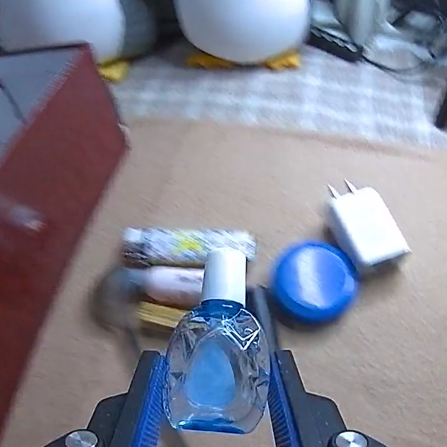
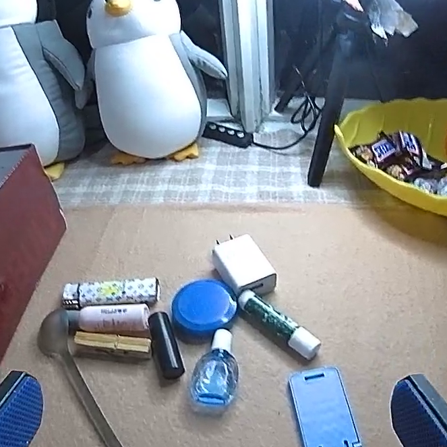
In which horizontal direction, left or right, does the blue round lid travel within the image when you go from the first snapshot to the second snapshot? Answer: Left.
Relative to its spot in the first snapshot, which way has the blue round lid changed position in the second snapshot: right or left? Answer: Left.
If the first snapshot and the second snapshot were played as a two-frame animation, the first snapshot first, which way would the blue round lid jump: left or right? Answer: Left.
